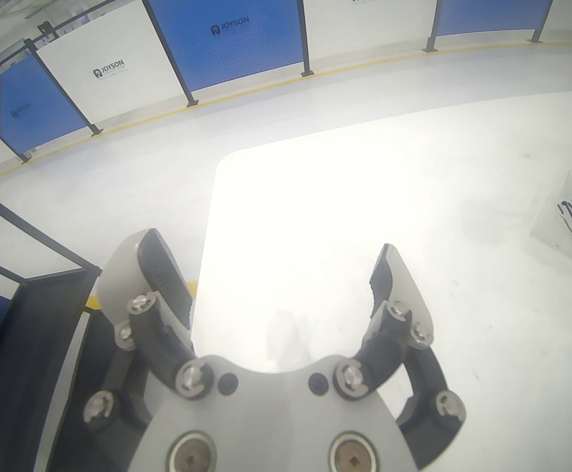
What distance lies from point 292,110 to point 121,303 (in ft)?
7.650

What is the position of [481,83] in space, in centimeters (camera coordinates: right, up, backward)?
(182.3, 136.3, -172.2)

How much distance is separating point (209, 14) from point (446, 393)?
301.7cm

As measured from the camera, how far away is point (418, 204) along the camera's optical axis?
29.2 centimetres

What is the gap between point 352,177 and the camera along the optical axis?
13.66 inches

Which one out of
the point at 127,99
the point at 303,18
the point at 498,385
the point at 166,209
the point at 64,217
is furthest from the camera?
the point at 127,99

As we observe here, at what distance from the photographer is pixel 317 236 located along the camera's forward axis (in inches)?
11.56

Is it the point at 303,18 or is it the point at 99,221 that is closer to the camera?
the point at 99,221

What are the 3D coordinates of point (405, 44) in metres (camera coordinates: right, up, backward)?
(1.459, 2.188, -2.276)

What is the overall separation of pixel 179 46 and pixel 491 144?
2.959 meters

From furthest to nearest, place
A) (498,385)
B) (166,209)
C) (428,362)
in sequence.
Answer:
(166,209) → (498,385) → (428,362)

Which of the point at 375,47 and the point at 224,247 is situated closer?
the point at 224,247

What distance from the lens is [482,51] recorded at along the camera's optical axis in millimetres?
2095

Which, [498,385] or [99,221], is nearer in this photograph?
[498,385]

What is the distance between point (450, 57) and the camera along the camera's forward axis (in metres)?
2.114

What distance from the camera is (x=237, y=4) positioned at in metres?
1.916

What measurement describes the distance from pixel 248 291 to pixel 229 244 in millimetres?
83

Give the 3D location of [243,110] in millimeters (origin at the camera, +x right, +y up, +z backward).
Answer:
(-369, 1327, -2238)

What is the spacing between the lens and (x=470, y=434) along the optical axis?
0.151 meters

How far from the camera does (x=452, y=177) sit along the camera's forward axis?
1.005 ft

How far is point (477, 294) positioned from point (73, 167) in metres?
3.428

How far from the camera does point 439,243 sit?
0.253 m

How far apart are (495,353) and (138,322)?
0.923 feet
